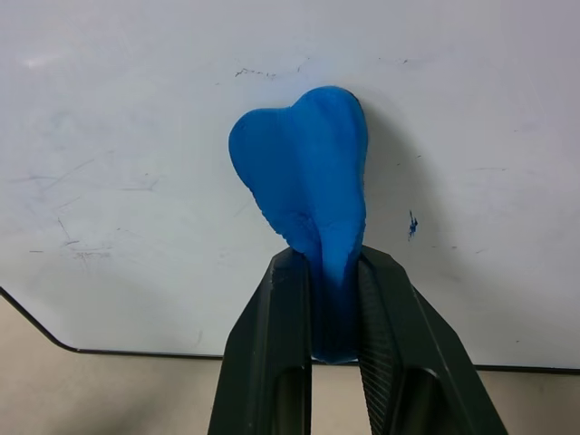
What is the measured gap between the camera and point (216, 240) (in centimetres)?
13.7

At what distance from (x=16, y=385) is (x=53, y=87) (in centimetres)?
19.8

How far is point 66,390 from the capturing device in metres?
0.206

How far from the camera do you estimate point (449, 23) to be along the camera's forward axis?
0.080m

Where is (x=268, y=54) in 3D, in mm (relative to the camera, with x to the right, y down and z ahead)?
(-4, -42, 92)

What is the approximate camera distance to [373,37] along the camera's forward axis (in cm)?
8.5

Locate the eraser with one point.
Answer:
(306,191)

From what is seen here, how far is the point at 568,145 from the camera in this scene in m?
0.094

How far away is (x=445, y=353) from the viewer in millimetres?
62

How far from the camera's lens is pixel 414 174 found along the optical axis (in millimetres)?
106

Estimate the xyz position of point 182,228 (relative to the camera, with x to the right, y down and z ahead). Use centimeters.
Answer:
(-3.9, 0.4, 13.6)

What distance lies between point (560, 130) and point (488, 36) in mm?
33

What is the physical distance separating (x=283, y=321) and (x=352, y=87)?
0.205 ft

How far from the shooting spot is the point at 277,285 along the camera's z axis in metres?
0.073

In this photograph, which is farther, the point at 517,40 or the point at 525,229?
the point at 525,229

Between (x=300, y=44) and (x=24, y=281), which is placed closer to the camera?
(x=300, y=44)

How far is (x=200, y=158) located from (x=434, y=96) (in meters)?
0.071

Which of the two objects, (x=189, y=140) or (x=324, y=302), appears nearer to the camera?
(x=324, y=302)
